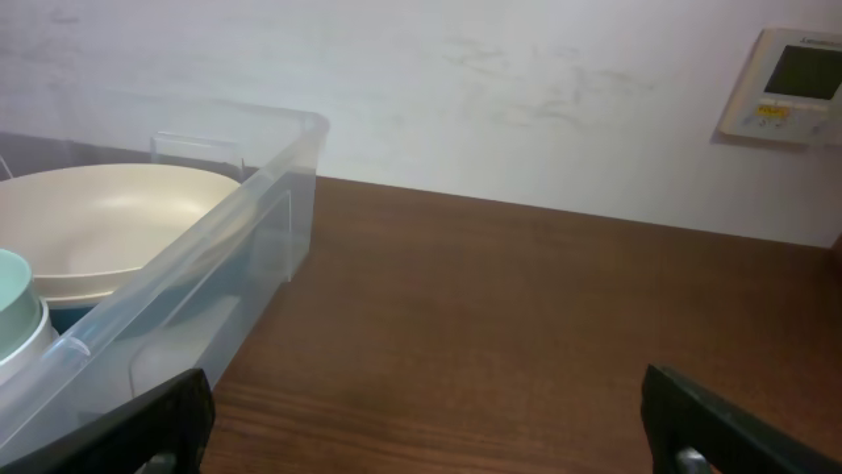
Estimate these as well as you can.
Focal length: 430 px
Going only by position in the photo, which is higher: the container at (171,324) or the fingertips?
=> The container at (171,324).
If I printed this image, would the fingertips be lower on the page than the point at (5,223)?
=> Yes.
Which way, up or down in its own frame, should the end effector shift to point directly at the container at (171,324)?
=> Down.
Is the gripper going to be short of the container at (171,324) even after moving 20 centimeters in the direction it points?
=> No.
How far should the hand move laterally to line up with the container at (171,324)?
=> Left 4.9 inches.
